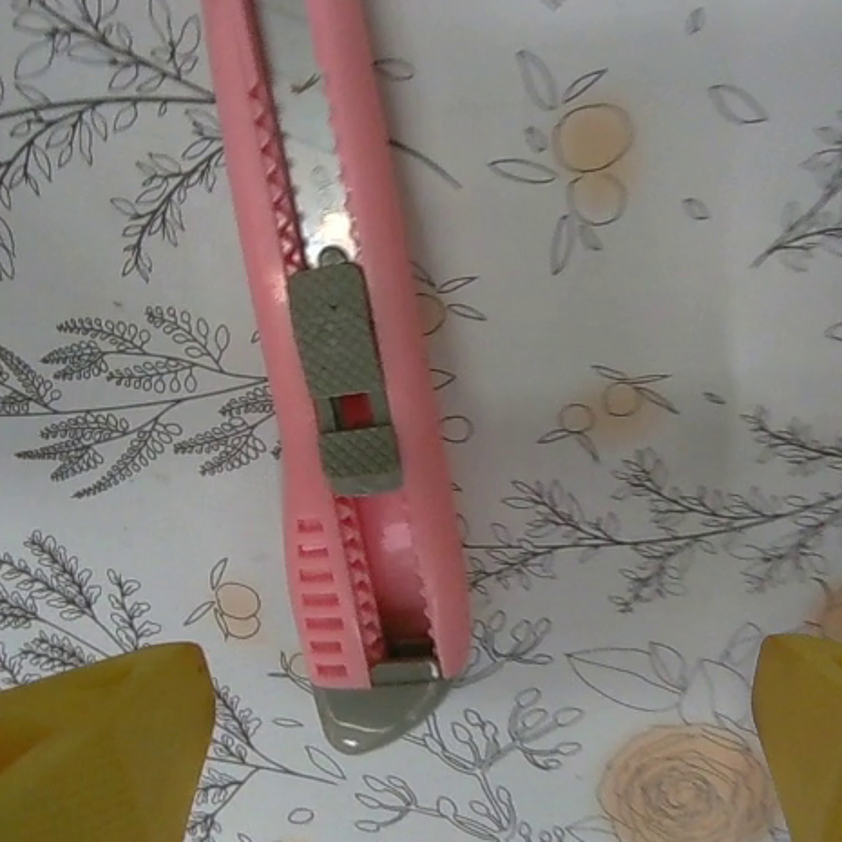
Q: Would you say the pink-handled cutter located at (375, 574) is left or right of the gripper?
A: left
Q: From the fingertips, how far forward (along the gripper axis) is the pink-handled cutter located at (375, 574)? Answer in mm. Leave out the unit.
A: 40
